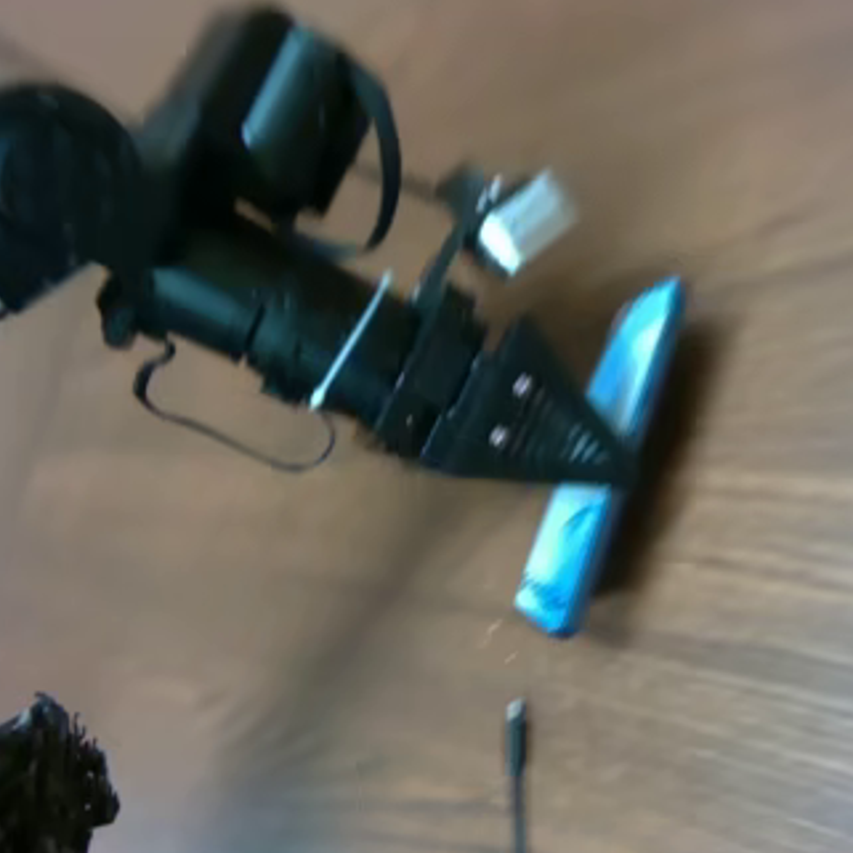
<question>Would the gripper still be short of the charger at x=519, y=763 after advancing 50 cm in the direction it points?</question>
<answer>no</answer>
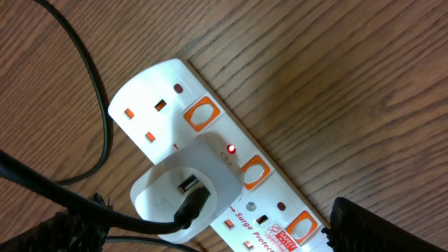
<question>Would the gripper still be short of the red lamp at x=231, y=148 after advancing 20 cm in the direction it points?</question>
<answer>no</answer>
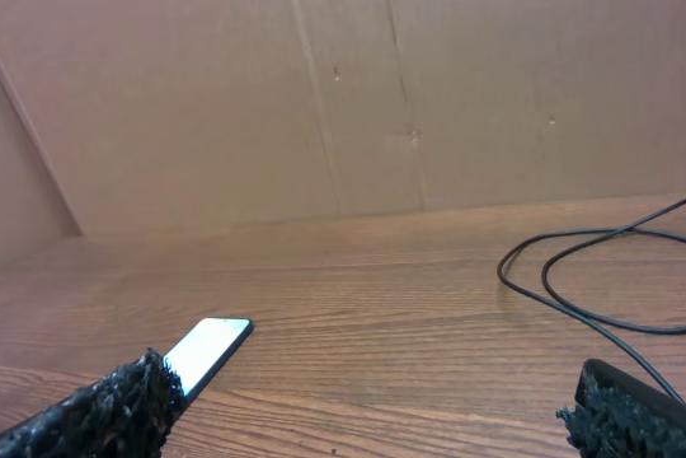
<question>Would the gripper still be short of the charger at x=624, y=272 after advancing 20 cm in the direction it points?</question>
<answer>yes</answer>
